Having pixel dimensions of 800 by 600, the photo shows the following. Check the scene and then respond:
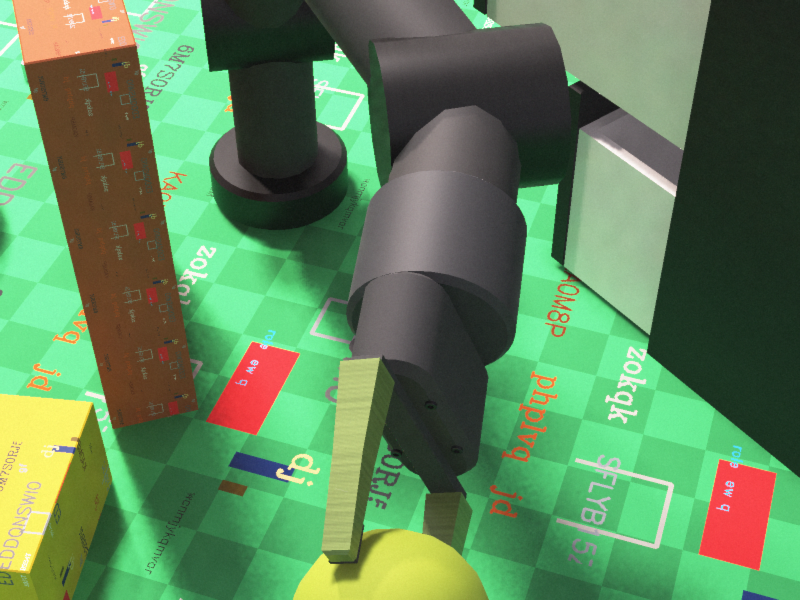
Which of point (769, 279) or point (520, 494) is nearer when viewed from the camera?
point (769, 279)

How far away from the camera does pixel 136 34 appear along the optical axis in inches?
46.55

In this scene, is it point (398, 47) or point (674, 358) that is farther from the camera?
point (674, 358)

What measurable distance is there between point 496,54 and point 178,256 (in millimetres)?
416

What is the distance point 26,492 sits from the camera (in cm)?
73.3

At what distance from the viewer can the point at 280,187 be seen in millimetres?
978

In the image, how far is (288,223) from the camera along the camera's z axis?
3.243 feet

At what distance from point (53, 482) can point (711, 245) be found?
406mm

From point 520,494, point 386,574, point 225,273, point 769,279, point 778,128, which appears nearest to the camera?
point 386,574

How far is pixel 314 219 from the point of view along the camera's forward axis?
3.267ft

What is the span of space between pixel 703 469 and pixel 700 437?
0.03 meters

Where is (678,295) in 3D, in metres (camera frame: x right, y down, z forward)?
(0.177, -0.003, 0.850)

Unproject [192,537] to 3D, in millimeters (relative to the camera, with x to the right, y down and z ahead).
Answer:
(-124, 142, 802)

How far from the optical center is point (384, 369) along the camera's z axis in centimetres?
50.4

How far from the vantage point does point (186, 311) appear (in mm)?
937

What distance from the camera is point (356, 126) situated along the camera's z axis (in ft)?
3.56

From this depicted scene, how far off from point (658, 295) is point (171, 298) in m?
0.31
